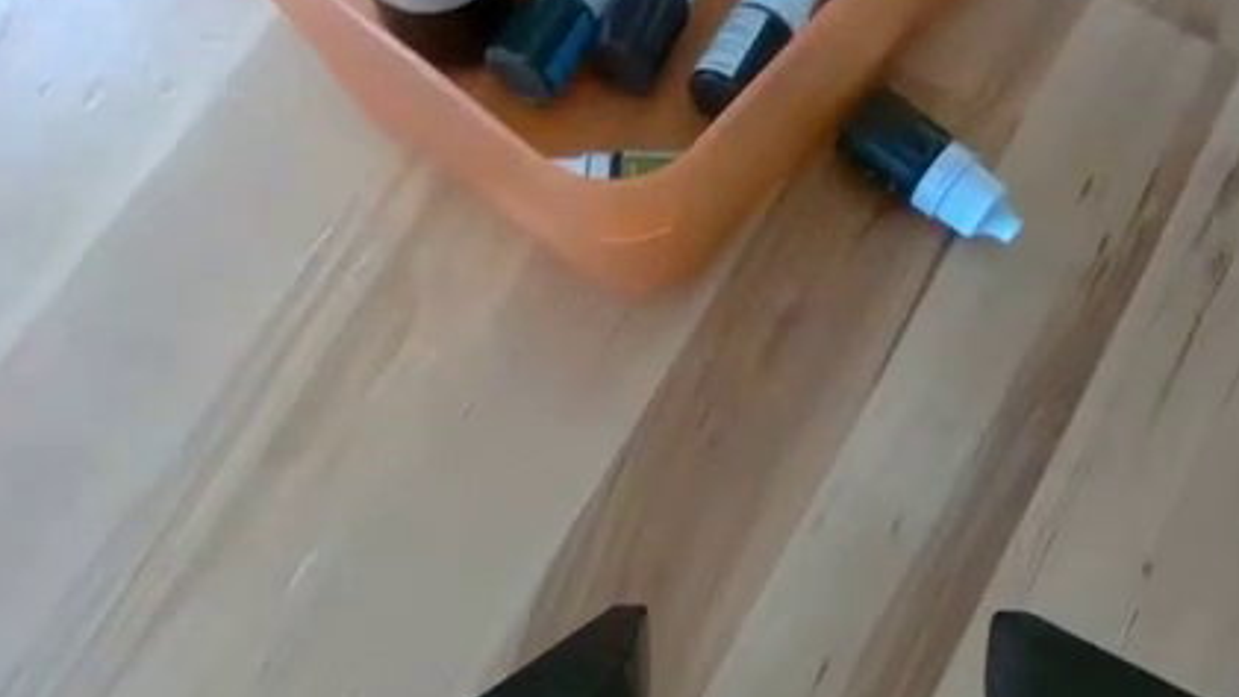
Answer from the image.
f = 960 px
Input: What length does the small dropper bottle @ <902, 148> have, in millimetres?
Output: 48 millimeters
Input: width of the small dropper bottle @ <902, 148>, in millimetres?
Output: 17 millimeters
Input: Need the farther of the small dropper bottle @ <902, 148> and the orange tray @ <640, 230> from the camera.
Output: the small dropper bottle
